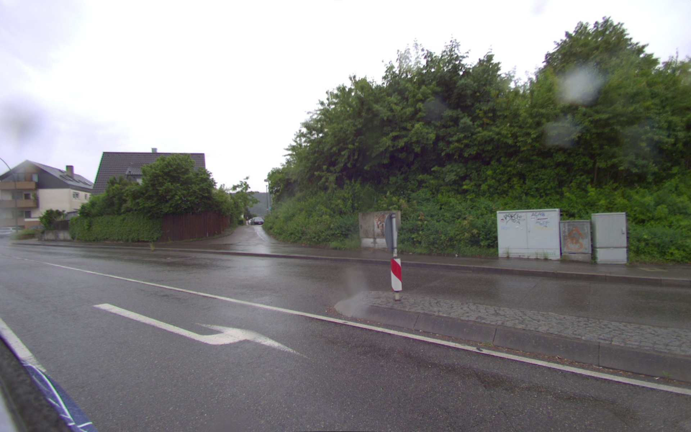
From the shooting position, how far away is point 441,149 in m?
15.9

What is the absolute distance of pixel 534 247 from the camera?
1148cm

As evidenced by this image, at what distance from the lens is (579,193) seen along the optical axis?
1358cm

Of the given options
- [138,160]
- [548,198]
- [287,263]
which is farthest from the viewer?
[138,160]

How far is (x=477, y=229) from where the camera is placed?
41.8ft

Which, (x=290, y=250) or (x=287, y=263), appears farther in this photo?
(x=290, y=250)

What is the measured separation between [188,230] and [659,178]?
78.0ft

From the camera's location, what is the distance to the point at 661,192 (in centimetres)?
1201

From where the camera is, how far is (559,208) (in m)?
13.2

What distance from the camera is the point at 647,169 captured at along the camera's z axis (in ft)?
43.1

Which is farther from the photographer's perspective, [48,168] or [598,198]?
[48,168]

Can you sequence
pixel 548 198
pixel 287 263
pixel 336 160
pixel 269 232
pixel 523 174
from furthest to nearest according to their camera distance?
pixel 269 232 > pixel 336 160 > pixel 523 174 > pixel 548 198 > pixel 287 263

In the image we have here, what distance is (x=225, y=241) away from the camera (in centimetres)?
2244

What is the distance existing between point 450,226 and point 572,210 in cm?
428

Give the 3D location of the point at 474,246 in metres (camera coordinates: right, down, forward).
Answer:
(4.78, 1.10, 12.81)

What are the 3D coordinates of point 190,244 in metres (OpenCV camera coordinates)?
(-8.95, 1.72, 21.54)

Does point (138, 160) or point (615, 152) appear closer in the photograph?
point (615, 152)

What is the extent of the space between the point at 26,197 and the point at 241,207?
40.8 metres

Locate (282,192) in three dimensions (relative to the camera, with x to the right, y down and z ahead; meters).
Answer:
(-5.09, -1.94, 31.65)

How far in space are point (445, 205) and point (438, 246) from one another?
255 centimetres

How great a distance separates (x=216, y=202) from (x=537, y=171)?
19.0 meters

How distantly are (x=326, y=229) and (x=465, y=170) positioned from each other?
264 inches

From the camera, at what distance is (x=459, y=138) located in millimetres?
15152
